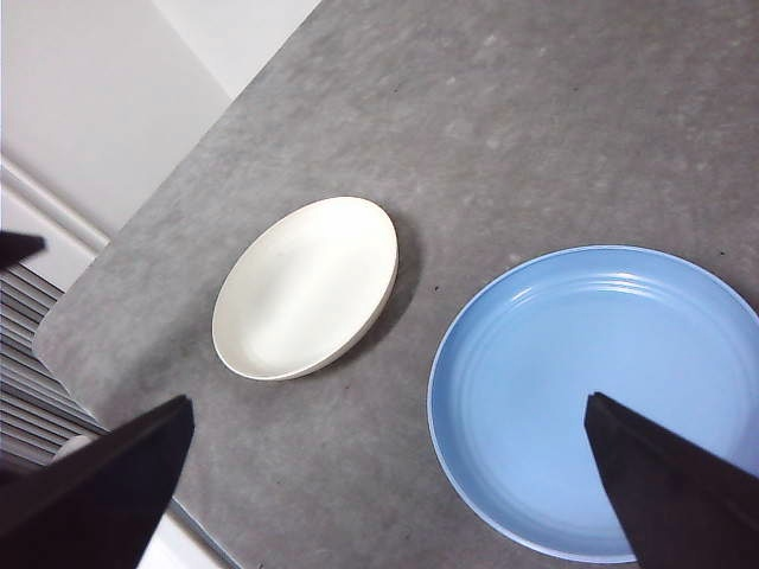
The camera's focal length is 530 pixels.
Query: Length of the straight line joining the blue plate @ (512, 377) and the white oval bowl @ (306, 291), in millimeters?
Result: 231
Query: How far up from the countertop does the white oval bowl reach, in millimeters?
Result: 23
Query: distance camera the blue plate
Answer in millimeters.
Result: 363
